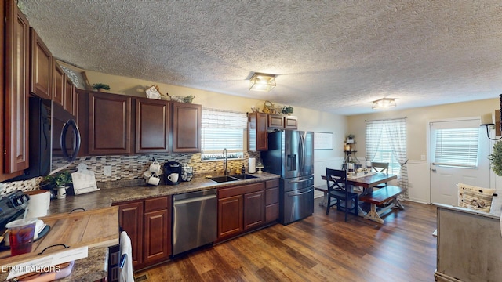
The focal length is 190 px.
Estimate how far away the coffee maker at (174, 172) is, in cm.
260.9
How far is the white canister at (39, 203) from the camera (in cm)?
139.8
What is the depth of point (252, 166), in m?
3.62
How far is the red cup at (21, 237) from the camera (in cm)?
92.9
